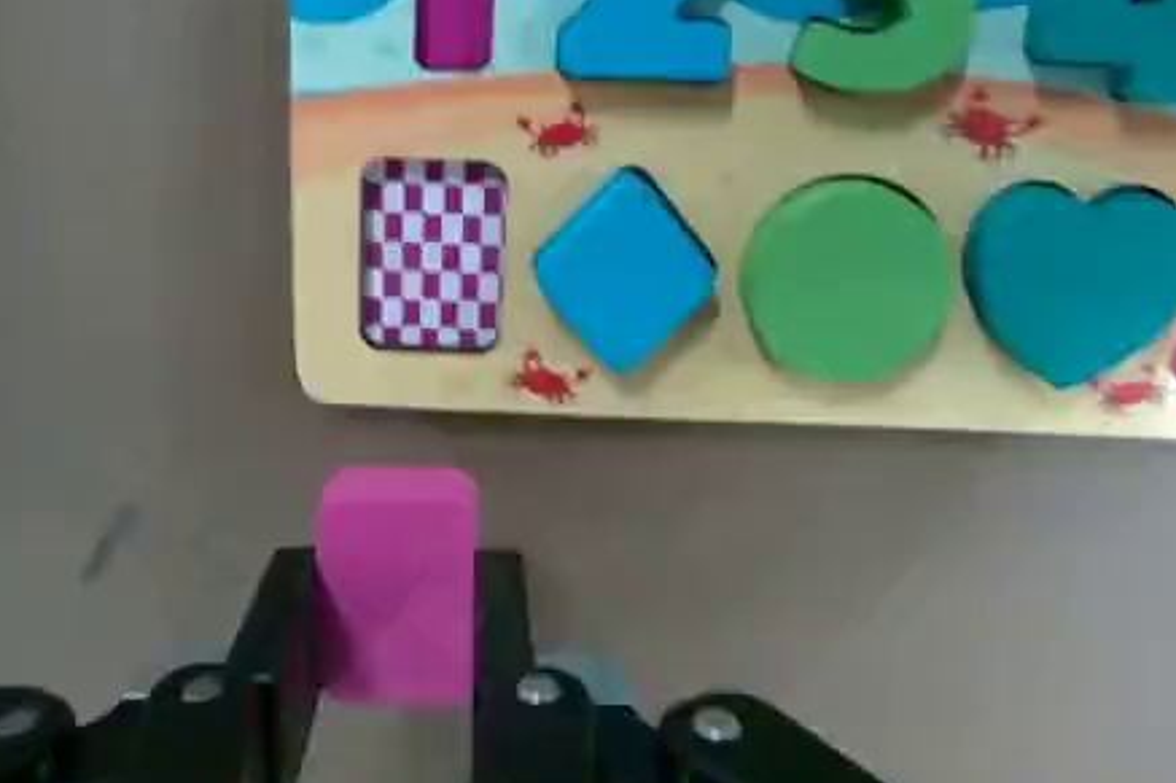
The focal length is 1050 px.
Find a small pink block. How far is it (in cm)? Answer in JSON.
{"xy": [394, 528], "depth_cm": 14.6}
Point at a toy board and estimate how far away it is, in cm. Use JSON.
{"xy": [803, 9], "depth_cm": 15.8}
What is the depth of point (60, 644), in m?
0.205
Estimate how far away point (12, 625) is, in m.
0.204
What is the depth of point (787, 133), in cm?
16.3
